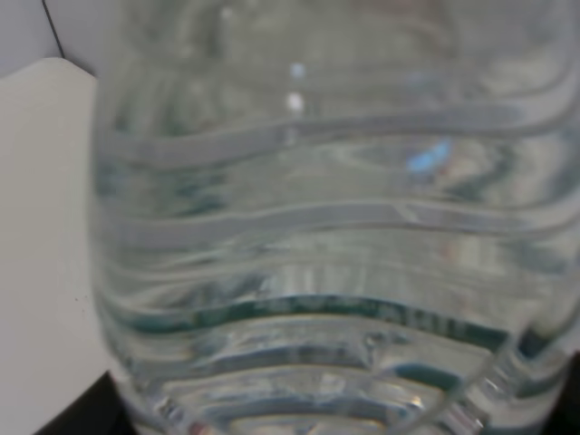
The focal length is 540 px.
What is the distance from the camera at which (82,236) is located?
0.51 meters

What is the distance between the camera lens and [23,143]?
601 mm

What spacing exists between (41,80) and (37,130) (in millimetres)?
101

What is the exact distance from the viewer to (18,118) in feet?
2.07

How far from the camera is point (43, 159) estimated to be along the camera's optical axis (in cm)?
58.3

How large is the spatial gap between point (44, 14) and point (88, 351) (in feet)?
1.73

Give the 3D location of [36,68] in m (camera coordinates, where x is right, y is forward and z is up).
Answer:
(-0.319, 0.698, 0.193)

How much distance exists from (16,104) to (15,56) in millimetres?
105

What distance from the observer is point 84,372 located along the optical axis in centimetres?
42.1

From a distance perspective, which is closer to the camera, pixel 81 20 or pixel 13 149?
pixel 13 149

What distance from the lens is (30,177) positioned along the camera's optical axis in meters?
0.56

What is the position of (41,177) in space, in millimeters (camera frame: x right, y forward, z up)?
(-253, 565, 45)

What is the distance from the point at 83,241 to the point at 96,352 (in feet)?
0.39

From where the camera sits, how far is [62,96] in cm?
66.0

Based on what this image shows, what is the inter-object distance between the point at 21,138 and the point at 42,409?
32.7 centimetres

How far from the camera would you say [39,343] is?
43.7cm

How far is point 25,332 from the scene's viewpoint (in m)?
0.45

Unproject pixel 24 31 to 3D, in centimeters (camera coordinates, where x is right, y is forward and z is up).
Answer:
(-35.0, 73.2, 25.2)

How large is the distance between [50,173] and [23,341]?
0.650 feet
